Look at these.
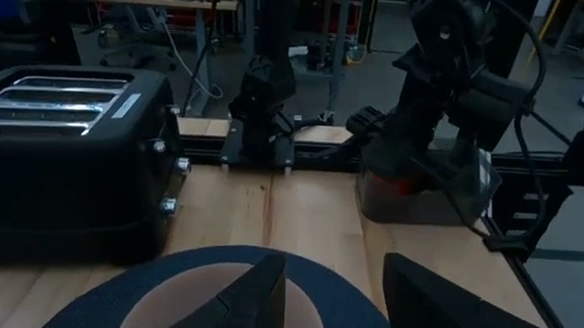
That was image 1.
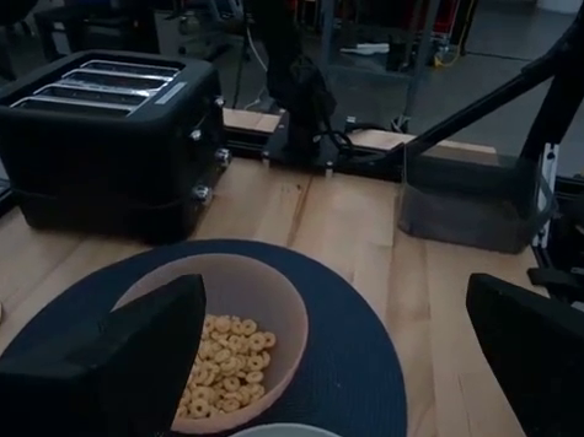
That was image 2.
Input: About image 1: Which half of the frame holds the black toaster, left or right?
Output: left
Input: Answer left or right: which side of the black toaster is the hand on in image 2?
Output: right
